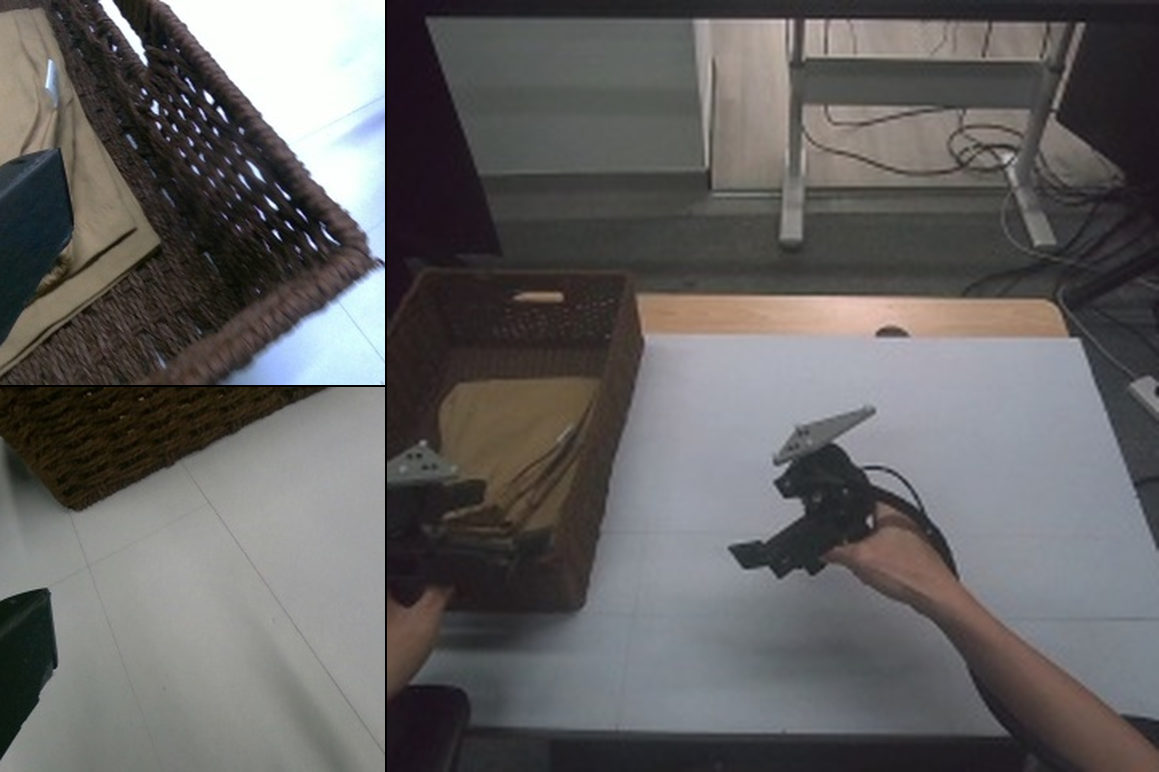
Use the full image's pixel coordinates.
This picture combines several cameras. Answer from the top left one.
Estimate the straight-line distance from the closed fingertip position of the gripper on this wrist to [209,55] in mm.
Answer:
76

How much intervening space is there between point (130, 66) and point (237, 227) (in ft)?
0.397

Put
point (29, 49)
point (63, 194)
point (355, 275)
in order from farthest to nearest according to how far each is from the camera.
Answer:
point (29, 49)
point (355, 275)
point (63, 194)

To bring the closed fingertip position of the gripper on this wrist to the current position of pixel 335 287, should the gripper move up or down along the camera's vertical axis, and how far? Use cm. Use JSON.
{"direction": "down", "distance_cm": 3.3}

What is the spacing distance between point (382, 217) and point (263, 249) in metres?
0.152

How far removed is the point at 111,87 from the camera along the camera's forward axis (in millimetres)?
267

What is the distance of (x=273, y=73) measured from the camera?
1.061 feet

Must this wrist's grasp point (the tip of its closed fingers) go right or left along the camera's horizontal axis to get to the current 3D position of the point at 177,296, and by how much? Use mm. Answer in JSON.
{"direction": "left", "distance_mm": 22}

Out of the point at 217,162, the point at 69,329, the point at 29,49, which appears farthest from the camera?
the point at 29,49

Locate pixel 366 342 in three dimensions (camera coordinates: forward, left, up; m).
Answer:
(0.212, -0.111, -0.096)

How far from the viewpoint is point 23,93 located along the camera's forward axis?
0.800 feet

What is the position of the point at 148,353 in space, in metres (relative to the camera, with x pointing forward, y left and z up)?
(0.189, 0.023, -0.087)

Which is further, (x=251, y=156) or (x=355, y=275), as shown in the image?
(x=251, y=156)

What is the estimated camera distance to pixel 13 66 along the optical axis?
0.257 meters

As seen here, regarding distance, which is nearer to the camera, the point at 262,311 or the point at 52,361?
the point at 262,311

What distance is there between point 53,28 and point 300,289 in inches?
12.15

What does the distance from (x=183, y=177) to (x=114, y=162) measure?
0.070 meters

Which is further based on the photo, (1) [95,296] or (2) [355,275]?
(1) [95,296]

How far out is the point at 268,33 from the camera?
352 mm

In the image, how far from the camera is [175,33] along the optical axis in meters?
0.164

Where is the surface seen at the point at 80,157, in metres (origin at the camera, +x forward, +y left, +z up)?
(0.235, 0.072, 0.023)

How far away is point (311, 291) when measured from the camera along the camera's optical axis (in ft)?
0.324

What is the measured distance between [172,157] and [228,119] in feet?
0.206

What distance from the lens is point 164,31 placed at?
17.0 centimetres

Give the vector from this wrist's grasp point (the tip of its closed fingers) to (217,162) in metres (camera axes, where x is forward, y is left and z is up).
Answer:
(0.059, 0.002, 0.010)

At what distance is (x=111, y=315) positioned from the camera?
0.198 metres

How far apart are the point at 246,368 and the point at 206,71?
0.532 feet
